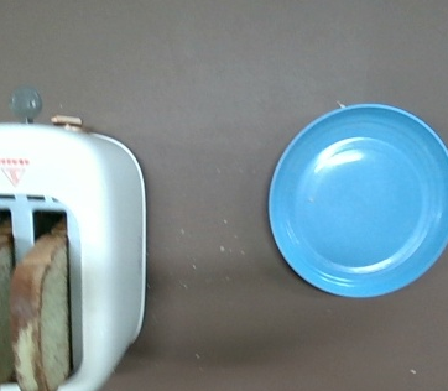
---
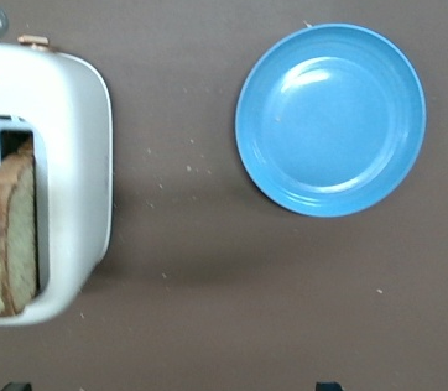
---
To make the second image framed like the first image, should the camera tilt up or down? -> up
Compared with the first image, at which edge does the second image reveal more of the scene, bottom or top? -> bottom
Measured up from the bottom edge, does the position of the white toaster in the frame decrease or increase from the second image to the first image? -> decrease
